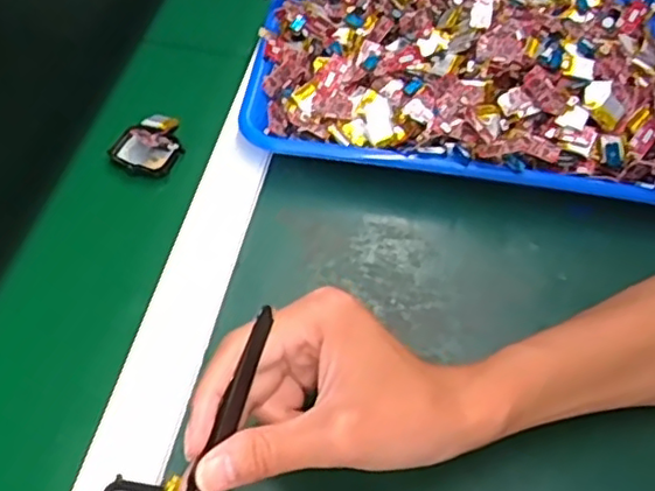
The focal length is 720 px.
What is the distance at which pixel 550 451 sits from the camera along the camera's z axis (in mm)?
397

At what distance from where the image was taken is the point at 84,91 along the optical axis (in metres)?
2.34

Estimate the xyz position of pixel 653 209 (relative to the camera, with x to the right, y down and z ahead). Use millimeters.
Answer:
(213, -24, 475)

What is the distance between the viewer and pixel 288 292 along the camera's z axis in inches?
17.27

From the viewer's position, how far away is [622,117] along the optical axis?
1.563ft

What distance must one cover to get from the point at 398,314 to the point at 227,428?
0.503ft

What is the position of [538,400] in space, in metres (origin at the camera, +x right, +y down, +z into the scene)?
(0.100, 0.074, 0.348)

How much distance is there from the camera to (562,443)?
0.40 metres

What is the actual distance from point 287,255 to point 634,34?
1.072ft

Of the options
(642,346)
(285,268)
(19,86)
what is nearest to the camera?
(642,346)

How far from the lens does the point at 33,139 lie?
2301 mm

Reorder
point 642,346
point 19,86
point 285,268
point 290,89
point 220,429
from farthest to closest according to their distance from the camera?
point 19,86 → point 290,89 → point 285,268 → point 642,346 → point 220,429

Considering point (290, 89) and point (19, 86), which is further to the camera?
point (19, 86)

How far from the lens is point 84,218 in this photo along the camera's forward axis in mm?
476

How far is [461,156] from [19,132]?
2117 mm

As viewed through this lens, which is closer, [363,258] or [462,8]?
[363,258]

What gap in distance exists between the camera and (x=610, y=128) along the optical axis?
1.566ft

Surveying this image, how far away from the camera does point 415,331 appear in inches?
17.14

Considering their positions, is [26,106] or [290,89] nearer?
[290,89]

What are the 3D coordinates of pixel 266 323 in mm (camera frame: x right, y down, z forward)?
(-27, 35, 323)

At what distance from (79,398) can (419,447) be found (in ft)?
0.67

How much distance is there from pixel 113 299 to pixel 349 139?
0.615ft

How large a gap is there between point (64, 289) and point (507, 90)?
1.049ft
